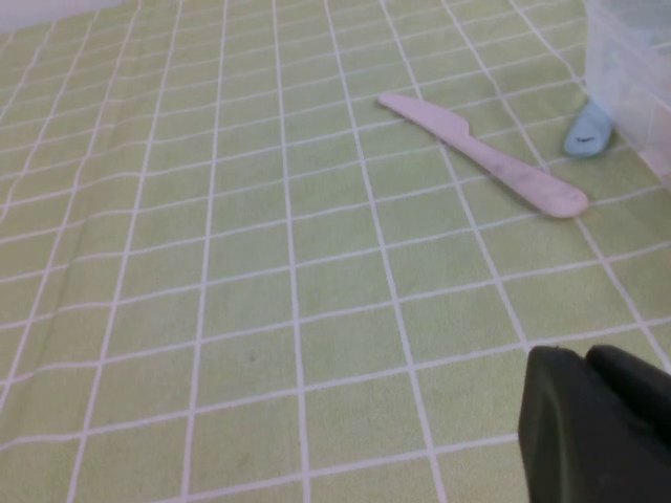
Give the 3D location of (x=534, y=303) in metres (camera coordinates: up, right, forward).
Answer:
(-0.020, 0.087, 0.285)

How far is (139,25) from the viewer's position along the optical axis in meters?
0.642

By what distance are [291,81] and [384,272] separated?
22.8 cm

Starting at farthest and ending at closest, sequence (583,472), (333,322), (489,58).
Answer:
(489,58) → (333,322) → (583,472)

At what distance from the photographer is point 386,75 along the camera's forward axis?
18.24 inches

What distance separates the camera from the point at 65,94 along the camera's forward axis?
553 millimetres

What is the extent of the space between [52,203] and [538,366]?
1.284ft

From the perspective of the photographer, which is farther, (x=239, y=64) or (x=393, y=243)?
(x=239, y=64)

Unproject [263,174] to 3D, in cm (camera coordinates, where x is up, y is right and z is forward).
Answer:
(5.3, -4.7, 40.2)

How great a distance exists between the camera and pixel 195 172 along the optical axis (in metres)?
0.419

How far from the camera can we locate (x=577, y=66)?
0.420 m

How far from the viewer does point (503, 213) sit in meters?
0.331

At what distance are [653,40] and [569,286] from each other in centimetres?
19.2

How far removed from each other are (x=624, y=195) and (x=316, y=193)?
16.6 centimetres

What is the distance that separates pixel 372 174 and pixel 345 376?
0.145m

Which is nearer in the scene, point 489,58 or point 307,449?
point 307,449

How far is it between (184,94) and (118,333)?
0.249 metres

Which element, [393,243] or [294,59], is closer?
[393,243]

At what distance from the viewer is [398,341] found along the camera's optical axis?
28.5 cm

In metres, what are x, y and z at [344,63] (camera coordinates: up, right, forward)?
(0.149, 0.005, 0.491)

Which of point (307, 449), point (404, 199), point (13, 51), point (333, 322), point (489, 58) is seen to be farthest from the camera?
point (13, 51)

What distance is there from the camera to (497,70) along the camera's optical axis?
0.437 meters

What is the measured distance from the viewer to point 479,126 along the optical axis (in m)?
0.392
